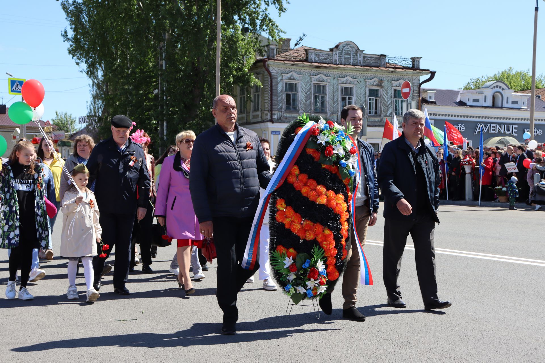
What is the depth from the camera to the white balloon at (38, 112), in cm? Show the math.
Opposite edges: (41, 103), (32, 120)
Real span parallel to the image plane ≈ 26.7 cm
Apparent span = √((41 - 32)² + (120 - 103)²) = 19 px
Focal length ≈ 600 px
Depth = focal length × real span / apparent span = 600 × 26.7 / 19 = 843.2 cm
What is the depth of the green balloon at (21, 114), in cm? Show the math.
Opposite edges: (7, 113), (32, 113)
Real span parallel to the image plane ≈ 31.7 cm
Apparent span = 32 - 7 = 25 px
Depth = focal length × real span / apparent span = 600 × 31.7 / 25 = 760.8 cm
